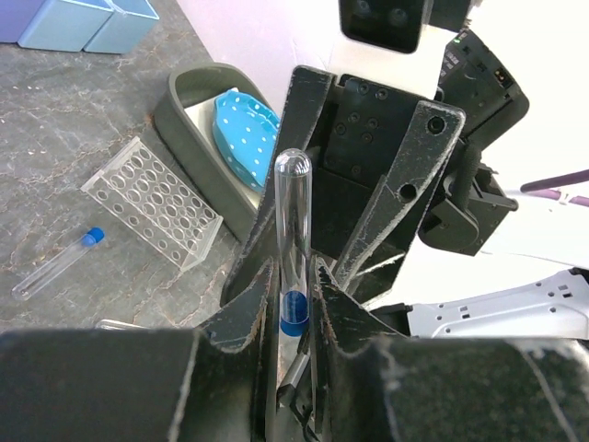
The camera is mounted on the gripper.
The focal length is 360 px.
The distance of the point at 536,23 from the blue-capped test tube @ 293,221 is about 65.0 cm.
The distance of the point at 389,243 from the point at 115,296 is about 25.5 cm.
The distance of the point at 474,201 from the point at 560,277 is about 21.3 cm.
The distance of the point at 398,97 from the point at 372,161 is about 3.3 cm.
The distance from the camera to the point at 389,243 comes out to 18.8 cm.
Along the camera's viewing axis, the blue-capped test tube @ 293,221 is 12.4 cm out.
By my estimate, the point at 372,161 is 18.6 cm from the camera.
